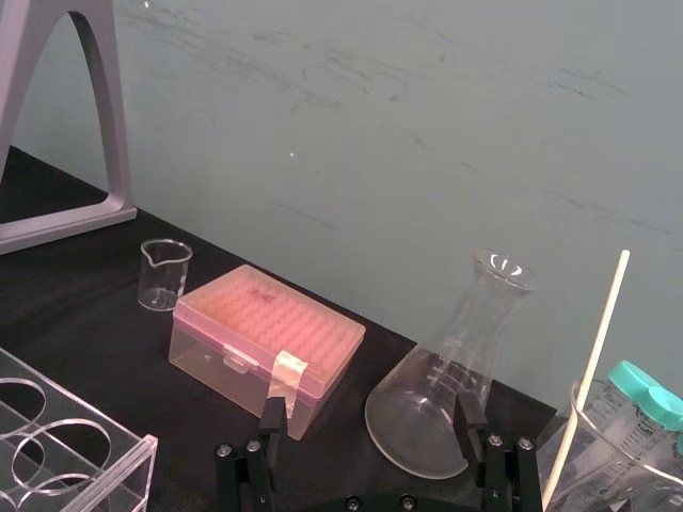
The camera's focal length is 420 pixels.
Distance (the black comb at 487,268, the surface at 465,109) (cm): Black comb not visible
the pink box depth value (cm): 28.4
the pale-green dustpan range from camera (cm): Can't see any pale-green dustpan
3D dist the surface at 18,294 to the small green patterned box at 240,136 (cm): No small green patterned box visible
